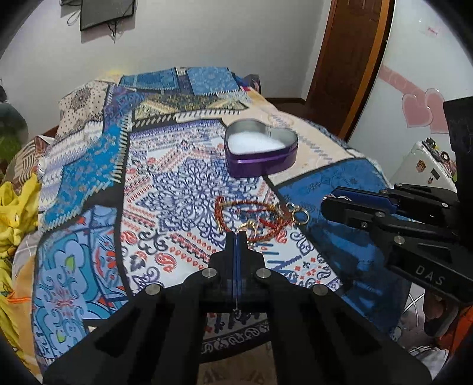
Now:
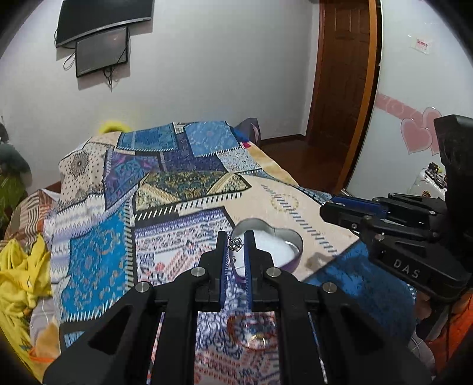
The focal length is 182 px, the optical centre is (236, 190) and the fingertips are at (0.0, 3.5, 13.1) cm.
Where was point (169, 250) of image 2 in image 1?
[163, 147]
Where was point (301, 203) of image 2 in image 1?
[296, 123]
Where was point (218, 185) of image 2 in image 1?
[217, 103]
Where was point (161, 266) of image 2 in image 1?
[152, 160]
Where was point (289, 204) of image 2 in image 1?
[285, 122]
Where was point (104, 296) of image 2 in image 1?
[88, 187]
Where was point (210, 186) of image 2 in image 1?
[209, 103]
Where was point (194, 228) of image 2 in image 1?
[190, 131]
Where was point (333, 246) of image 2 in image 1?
[328, 155]
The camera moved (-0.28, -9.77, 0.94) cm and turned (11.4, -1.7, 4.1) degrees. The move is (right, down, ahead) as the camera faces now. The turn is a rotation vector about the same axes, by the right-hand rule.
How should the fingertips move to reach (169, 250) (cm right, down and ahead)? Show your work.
Same point in image 1: (163, 147)
Lens distortion: too large to triangulate
Estimated depth ~ 25.9 cm
Right of the camera ~ -10.4 cm
Down from the camera ~ 9.2 cm
Offset = (right, down, depth) - fingertips = (-10.4, 9.2, 25.9) - (0.0, 3.5, 13.1) = (-10.4, 5.7, 12.8) cm
Between the fingers? no
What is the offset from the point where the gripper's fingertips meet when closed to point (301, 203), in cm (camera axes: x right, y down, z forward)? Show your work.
Same point in image 1: (296, 123)
Lens distortion: too large to triangulate
Estimated depth ~ 33.2 cm
Right of the camera ~ 12.2 cm
Down from the camera ~ 2.3 cm
Offset = (right, down, depth) - fingertips = (12.2, 2.3, 33.2) - (0.0, 3.5, 13.1) = (12.2, -1.2, 20.1) cm
Between the fingers? no
